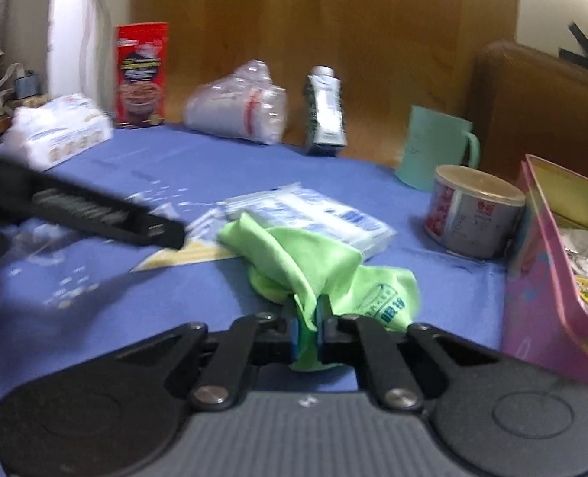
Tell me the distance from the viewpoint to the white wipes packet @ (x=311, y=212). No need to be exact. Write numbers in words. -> twenty-four centimetres
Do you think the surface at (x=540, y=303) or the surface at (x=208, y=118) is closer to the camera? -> the surface at (x=540, y=303)
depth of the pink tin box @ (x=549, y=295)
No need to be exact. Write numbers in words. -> eleven centimetres
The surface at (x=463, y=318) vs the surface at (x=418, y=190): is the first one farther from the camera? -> nope
